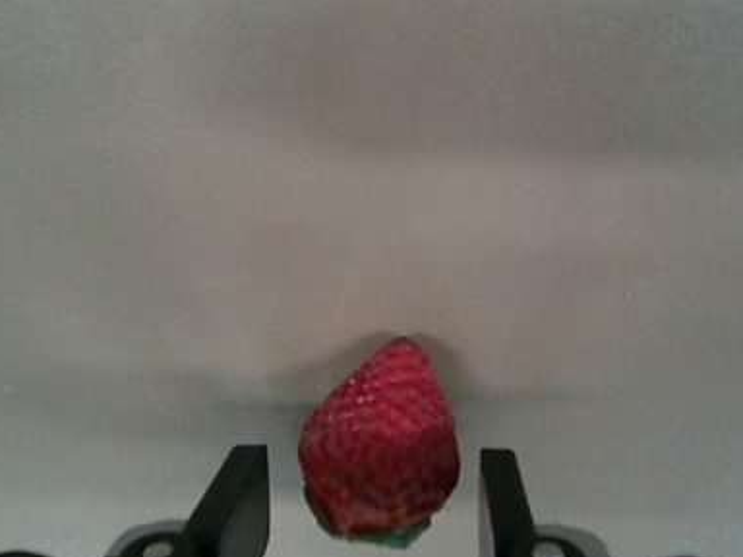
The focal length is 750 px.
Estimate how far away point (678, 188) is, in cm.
14.5
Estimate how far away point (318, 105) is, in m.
0.138
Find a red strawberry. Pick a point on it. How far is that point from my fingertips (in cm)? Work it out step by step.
Where the fingertips would meet: at (377, 490), depth ~ 16.4 cm
Red strawberry: at (380, 461), depth ~ 14.0 cm
Forward = object depth - fingertip depth = 14.0 - 16.4 = -2.4 cm
Right of the fingertips ~ 0.2 cm
Down from the fingertips ~ -1.4 cm
Distance = sqrt(forward**2 + right**2 + down**2) = sqrt((-2.4)**2 + 0.2**2 + (-1.4)**2) = 2.8 cm
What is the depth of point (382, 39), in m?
0.133
